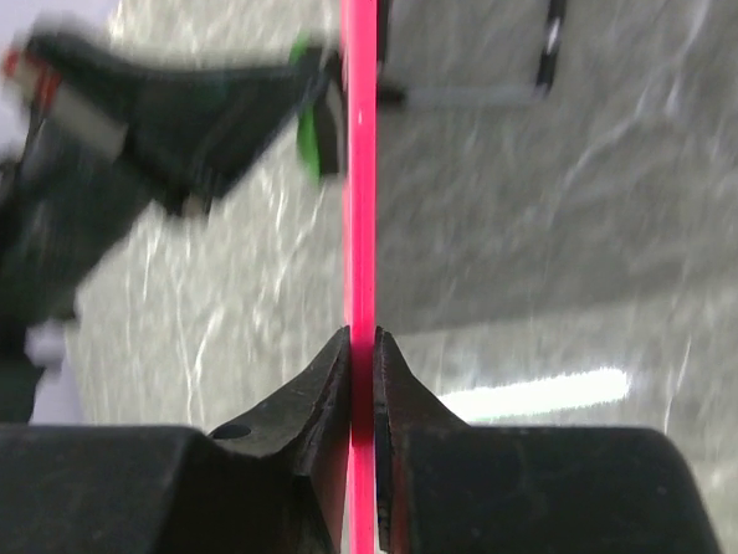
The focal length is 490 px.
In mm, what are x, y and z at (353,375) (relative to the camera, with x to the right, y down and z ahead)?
(-4, 25, 122)

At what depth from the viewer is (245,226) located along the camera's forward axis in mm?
498

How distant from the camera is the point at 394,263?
1.282 ft

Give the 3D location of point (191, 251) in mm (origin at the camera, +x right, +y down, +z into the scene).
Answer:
(-203, -29, 563)

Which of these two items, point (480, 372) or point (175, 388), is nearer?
point (480, 372)

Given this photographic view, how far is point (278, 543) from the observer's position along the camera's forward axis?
0.165 ft

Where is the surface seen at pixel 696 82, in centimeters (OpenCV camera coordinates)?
(17.5, -10.4, 25.3)

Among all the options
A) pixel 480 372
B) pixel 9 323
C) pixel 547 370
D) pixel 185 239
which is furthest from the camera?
pixel 185 239

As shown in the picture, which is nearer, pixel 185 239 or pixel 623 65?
pixel 623 65

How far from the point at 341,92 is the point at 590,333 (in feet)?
0.689

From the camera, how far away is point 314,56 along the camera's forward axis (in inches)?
9.43

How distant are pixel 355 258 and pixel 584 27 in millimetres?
249

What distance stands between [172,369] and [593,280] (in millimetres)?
525

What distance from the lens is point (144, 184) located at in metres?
0.219

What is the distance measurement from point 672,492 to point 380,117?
0.375 metres

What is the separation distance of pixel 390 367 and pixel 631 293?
0.770 ft

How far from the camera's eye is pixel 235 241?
1.679ft

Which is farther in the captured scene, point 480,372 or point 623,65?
point 480,372

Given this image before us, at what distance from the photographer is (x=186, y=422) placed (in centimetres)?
62.5

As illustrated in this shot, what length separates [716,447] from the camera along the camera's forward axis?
0.890 feet

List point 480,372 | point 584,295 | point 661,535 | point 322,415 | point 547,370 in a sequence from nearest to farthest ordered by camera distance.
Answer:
point 661,535
point 322,415
point 584,295
point 547,370
point 480,372

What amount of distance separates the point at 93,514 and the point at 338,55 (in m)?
0.247

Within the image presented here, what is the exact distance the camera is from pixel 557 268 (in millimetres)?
312
